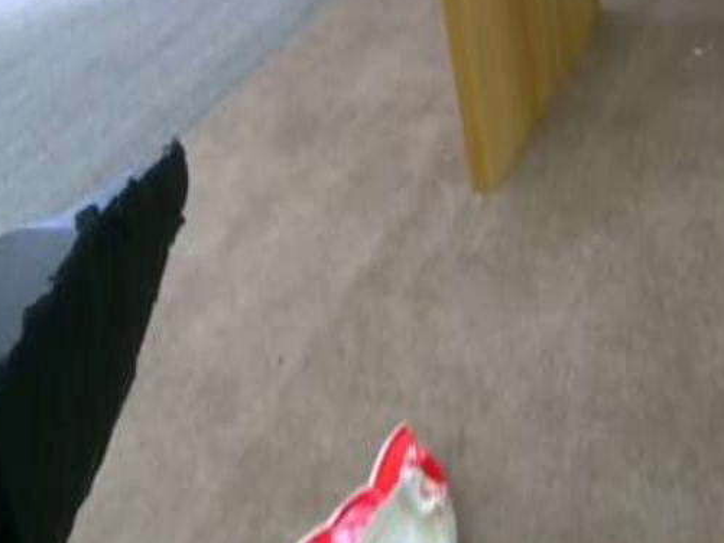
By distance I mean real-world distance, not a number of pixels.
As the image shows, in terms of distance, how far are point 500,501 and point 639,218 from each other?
0.930 feet

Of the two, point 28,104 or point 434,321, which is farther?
point 28,104

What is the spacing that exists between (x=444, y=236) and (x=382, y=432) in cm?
21.4

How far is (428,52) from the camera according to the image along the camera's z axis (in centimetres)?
107.6

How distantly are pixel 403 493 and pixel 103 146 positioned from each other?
0.915 m

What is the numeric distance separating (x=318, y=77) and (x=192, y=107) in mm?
234

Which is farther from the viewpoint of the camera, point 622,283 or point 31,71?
point 31,71

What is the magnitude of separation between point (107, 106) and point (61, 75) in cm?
28.6

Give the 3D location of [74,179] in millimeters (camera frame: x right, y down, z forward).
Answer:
(-468, -115, 1168)

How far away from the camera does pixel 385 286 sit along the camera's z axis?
737 millimetres

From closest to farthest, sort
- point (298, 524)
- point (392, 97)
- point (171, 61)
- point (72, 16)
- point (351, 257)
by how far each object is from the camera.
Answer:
1. point (298, 524)
2. point (351, 257)
3. point (392, 97)
4. point (171, 61)
5. point (72, 16)

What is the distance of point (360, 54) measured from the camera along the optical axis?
3.751ft

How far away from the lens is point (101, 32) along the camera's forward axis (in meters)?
1.677

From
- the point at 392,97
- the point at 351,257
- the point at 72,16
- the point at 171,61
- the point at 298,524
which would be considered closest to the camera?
the point at 298,524

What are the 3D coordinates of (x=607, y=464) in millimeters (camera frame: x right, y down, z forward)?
(184, 108, 522)

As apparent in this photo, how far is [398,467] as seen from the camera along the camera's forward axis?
1.786 feet

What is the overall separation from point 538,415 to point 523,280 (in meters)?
0.134

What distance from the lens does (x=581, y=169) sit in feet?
2.505

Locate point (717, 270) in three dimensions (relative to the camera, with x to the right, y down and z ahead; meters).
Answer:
(0.318, 0.000, 0.604)

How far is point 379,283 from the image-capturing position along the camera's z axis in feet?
2.441

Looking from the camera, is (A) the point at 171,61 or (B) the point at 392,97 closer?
(B) the point at 392,97

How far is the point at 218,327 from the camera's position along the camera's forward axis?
0.783m

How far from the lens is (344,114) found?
3.349ft
